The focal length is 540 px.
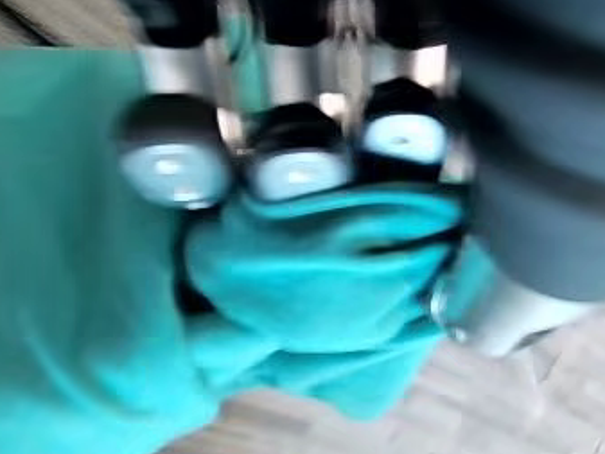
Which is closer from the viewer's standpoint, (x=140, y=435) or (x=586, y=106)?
(x=586, y=106)

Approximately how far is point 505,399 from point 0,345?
1125 millimetres

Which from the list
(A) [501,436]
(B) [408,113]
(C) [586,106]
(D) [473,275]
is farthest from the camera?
(A) [501,436]

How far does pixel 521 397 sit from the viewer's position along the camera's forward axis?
113.4cm

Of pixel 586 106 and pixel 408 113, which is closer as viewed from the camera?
pixel 586 106

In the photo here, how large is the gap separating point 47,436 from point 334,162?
104 millimetres

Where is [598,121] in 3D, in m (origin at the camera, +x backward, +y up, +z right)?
(-0.064, 0.013, 0.037)

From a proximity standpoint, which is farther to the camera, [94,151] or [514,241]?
[94,151]

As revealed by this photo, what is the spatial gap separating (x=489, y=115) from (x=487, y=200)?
0.018m

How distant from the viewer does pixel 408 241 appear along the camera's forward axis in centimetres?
12.1

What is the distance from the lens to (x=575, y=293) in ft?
0.325

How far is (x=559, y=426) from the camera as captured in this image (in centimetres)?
124.6

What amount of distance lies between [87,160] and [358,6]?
8.6cm

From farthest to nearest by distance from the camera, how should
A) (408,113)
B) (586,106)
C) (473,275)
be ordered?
(473,275) > (408,113) > (586,106)

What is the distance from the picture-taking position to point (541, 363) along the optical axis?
3.826ft

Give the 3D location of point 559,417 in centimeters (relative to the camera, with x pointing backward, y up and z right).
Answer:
(-124.1, -45.3, 61.1)

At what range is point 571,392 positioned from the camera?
126.5 cm

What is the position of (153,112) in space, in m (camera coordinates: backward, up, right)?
(-0.099, 0.021, -0.026)

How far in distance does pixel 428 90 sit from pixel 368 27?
0.047 ft

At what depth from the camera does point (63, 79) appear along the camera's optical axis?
15.2 cm

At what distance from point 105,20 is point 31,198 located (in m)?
0.496

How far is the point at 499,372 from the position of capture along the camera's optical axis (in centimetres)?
107.7

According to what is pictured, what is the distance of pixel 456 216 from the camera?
11.7 cm
